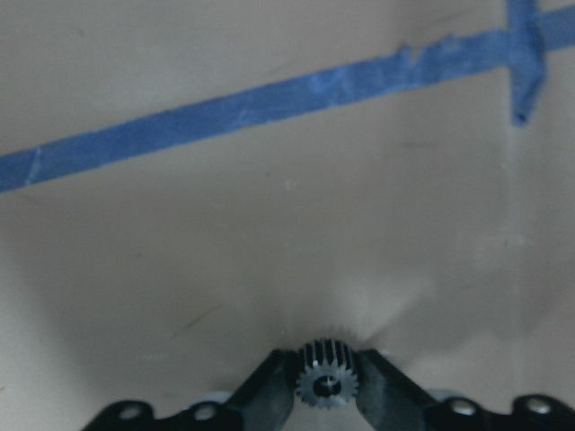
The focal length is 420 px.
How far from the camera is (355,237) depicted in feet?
0.426

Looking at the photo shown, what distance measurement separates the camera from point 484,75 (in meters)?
0.112

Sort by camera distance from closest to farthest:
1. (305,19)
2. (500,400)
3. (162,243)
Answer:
1. (305,19)
2. (162,243)
3. (500,400)

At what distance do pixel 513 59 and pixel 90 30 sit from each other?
0.364 feet

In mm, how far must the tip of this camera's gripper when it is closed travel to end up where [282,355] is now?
28

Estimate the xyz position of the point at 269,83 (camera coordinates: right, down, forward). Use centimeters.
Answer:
(-0.5, -3.6, 11.2)

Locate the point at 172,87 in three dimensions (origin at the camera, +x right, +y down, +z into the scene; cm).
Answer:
(-3.2, -3.5, 11.2)

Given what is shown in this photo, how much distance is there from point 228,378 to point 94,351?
48 millimetres

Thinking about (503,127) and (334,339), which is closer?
(503,127)

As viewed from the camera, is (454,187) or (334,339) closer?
(454,187)

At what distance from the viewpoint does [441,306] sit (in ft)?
0.459

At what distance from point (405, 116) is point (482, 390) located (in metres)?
0.108

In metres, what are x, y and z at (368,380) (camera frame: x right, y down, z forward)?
(0.025, 0.051, 0.131)

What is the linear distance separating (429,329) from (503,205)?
4.9 cm

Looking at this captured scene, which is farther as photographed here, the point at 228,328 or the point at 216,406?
the point at 228,328

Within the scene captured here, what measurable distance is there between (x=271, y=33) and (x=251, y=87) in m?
0.015

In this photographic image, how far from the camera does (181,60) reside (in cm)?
11.0

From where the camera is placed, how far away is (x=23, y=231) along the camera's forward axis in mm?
128

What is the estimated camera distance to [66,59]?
109mm

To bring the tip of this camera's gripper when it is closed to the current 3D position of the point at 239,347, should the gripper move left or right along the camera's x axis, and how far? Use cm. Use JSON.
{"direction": "left", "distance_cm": 3.0}

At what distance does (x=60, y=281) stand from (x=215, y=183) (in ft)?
0.203

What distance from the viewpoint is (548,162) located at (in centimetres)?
12.2

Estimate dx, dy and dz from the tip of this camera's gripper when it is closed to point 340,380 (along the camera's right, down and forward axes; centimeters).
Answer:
(0.3, -0.8, -3.4)

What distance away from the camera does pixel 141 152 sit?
0.390ft

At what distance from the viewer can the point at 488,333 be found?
144 millimetres

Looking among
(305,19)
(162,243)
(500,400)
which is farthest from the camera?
(500,400)
